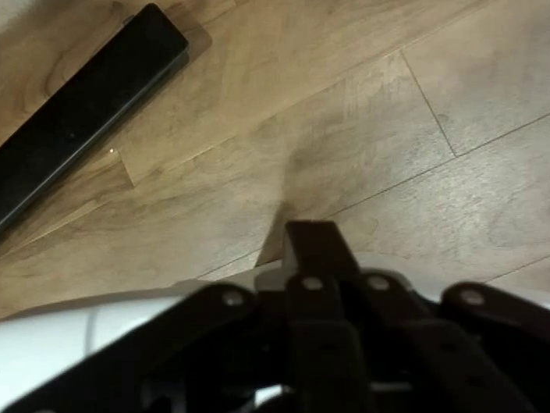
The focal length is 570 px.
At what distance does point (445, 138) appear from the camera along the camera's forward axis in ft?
2.442

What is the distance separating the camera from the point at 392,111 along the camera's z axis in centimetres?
75.3

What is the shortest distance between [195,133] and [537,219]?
445mm

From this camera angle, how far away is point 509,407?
85 mm

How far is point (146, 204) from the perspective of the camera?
0.802 metres

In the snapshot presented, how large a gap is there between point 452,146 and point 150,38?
15.79 inches

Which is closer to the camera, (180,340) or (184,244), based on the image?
(180,340)

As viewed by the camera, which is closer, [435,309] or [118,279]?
[435,309]

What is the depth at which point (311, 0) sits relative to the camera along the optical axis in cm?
76.3

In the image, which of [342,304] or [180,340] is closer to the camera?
[180,340]

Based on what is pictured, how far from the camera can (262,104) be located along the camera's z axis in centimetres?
77.6

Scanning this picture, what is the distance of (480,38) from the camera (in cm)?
73.5

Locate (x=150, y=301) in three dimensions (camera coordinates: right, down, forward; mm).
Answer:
(-44, 33, 197)

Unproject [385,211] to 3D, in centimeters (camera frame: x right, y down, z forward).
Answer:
(14.0, 0.7, 75.7)

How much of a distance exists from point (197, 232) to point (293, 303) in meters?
0.680

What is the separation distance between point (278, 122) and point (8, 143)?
0.363 m

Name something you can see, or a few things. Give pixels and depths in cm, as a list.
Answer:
- white lid (22, 361): 19.2 cm
- black metal bar (45, 151): 72.5 cm

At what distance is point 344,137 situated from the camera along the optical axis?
0.762 meters
